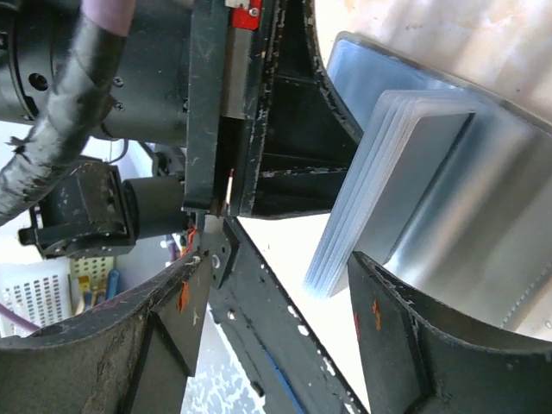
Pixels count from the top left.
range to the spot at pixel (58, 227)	303 millimetres.
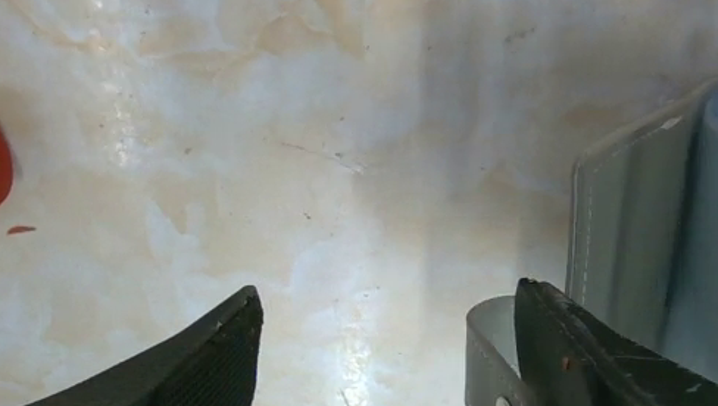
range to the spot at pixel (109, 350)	227 millimetres.
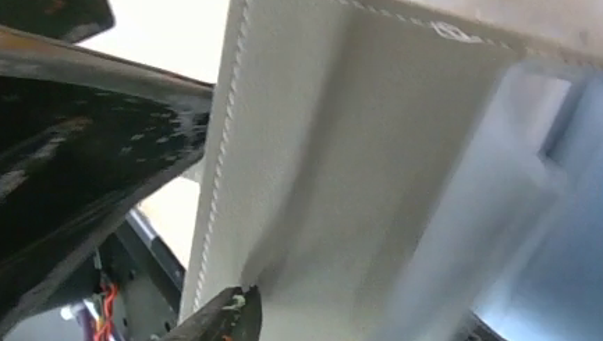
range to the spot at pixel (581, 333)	127 millimetres.
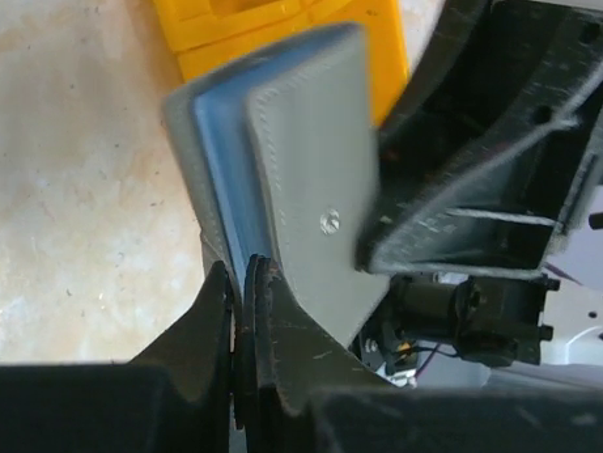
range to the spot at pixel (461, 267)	218 millimetres.
